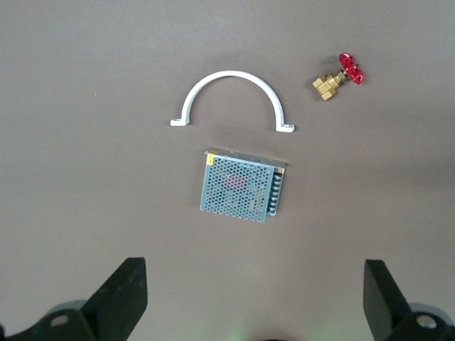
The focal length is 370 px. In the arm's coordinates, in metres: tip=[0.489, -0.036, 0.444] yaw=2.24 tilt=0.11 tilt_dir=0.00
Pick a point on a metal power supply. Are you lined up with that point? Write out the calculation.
Metal power supply: at (242, 186)
Spot straight below the gripper: (290, 132)
Gap right in the image ≈ -0.080 m
Gap up in the image ≈ -0.086 m
Image right, in the arm's axes = (cos(yaw), sin(yaw)) = (cos(2.24), sin(2.24)) = (-0.620, 0.784)
Image up, in the arm's axes = (-sin(yaw), cos(yaw)) = (-0.784, -0.620)
Move = gap right · image right + gap up · image up = -0.080 · (-0.620, 0.784) + (-0.086) · (-0.784, -0.620) = (0.117, -0.009) m
New position = tip + move = (0.489, -0.036) + (0.117, -0.009) = (0.606, -0.045) m
Distance to move = √(0.117² + (-0.009)²) = 0.117 m
Lined up (within 0.02 m)? 0.117 ≥ 0.02, so no
